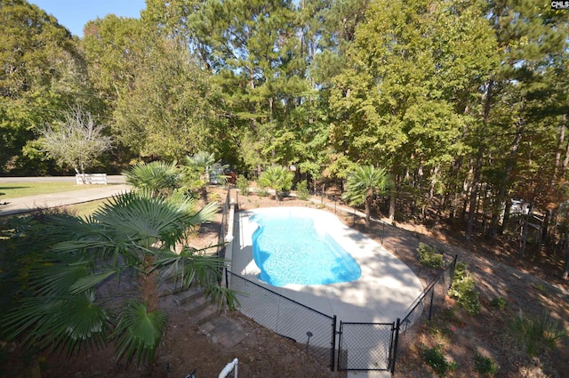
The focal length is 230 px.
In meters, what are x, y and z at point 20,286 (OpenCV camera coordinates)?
(-4.28, 1.58, 3.78)

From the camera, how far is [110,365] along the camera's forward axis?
4.19m

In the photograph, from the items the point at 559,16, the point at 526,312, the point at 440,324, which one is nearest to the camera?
the point at 440,324

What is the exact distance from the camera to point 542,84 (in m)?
10.9

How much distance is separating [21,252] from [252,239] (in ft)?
29.4

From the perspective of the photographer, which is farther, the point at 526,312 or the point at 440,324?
the point at 526,312

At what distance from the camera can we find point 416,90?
1271cm

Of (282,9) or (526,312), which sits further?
(282,9)

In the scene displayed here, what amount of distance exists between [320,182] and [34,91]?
31.5 metres

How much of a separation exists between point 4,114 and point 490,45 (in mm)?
38120

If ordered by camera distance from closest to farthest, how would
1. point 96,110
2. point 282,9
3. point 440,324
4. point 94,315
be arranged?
point 94,315, point 440,324, point 282,9, point 96,110

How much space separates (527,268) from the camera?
42.4ft

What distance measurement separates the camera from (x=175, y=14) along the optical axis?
2333cm

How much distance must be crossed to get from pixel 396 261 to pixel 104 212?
33.3 feet

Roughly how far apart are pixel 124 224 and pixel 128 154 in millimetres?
33627

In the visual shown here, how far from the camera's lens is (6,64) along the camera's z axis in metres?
22.6

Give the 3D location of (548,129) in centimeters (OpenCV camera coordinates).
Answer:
(1587, -357, 1401)

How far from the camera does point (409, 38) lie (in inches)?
525

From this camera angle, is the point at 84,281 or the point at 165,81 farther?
the point at 165,81

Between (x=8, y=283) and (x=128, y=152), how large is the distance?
1302 inches

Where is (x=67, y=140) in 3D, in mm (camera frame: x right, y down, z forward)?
(-18100, -4072, 19438)

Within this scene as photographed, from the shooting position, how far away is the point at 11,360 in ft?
12.4

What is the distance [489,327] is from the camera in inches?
261
